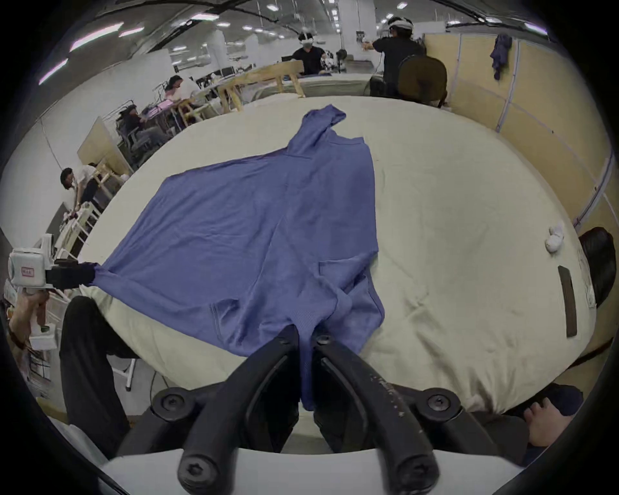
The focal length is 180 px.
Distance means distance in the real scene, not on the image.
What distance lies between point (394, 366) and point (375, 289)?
8.6cm

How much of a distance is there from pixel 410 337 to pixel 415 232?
13.8 centimetres

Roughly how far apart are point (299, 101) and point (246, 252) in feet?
2.867

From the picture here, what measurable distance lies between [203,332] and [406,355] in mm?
228

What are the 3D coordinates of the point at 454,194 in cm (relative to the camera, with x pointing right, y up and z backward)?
(26.1, 9.7, -25.5)

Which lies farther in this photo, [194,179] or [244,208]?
[194,179]

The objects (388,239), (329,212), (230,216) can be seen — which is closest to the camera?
(388,239)

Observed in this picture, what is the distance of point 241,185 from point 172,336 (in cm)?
28.9

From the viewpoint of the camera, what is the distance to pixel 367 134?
40.1 centimetres

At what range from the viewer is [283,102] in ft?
2.395

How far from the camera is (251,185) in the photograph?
32.3cm

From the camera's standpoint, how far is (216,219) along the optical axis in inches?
11.20

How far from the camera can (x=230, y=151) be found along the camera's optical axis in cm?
44.0

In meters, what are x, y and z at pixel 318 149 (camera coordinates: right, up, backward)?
(0.019, 0.213, -0.360)

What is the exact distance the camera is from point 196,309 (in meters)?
0.196

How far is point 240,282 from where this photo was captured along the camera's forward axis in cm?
21.2

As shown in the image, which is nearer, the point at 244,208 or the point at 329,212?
the point at 329,212

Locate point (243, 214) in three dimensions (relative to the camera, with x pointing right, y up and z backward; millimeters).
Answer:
(-108, 54, -281)

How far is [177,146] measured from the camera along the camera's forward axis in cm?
63.2

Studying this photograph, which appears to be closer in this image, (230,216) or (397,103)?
(230,216)

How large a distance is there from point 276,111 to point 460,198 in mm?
741

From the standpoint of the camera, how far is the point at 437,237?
21.4 cm

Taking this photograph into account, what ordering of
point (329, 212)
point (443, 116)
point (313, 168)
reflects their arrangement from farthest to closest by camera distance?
point (443, 116), point (313, 168), point (329, 212)
